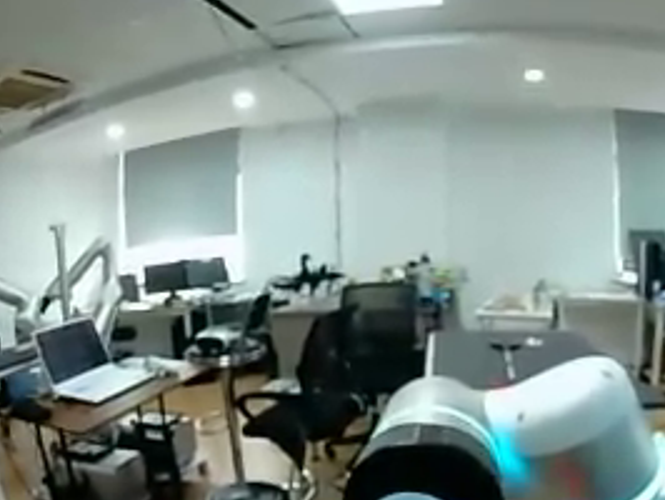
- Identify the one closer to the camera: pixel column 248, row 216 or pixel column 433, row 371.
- Pixel column 433, row 371
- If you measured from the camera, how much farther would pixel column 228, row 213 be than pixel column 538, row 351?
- 11.9 ft
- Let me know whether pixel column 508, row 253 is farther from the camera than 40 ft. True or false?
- False
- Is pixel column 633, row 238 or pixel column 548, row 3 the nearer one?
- Pixel column 548, row 3
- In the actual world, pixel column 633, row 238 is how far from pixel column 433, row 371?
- 11.5 ft
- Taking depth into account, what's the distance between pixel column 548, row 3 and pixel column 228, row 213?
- 12.6 ft
